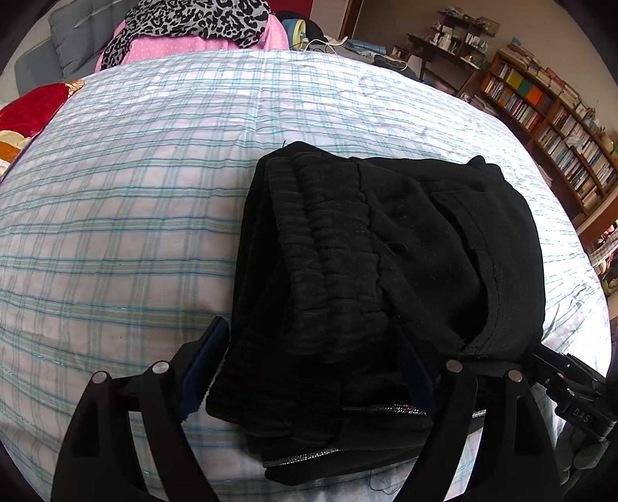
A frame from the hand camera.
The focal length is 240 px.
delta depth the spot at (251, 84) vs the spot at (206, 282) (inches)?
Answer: Approximately 6.5 in
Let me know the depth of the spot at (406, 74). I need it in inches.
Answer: Approximately 35.2 in
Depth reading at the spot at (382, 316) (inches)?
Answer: Approximately 3.7 in
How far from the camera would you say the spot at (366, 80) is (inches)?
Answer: Approximately 14.4 in
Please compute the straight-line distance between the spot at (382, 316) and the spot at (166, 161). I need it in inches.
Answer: Approximately 8.5 in
